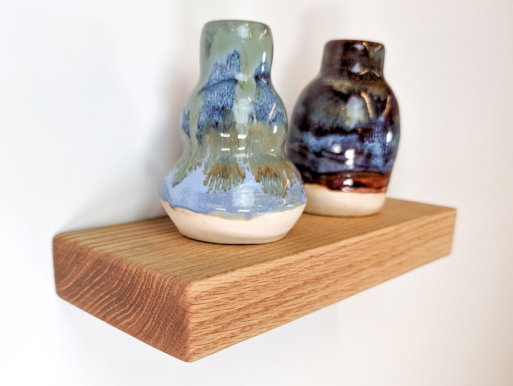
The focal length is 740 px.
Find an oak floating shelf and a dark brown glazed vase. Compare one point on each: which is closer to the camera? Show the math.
Oak floating shelf: pixel (238, 276), depth ≈ 42.8 cm
Dark brown glazed vase: pixel (346, 132), depth ≈ 55.3 cm
Comparison: 42.8 < 55.3
Answer: oak floating shelf
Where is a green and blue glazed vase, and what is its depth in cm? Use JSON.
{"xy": [234, 144], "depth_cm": 47.0}
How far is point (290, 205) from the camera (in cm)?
48.2
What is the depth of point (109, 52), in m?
0.488
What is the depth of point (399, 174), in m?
0.753
